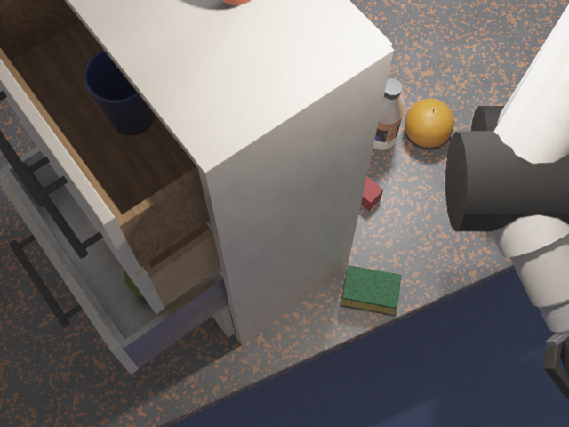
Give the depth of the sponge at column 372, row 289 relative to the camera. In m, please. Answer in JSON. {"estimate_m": 1.19}
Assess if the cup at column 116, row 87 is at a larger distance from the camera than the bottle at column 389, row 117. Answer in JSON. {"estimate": false}
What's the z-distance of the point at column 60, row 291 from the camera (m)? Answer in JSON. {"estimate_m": 1.23}
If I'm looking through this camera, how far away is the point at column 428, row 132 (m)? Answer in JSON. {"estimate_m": 1.27}
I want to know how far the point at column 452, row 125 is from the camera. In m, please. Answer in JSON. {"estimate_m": 1.29}
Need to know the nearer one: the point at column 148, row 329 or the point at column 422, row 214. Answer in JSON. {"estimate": "point at column 148, row 329"}
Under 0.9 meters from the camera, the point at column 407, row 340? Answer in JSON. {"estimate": false}
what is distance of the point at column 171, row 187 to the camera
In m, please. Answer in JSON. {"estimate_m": 0.69}
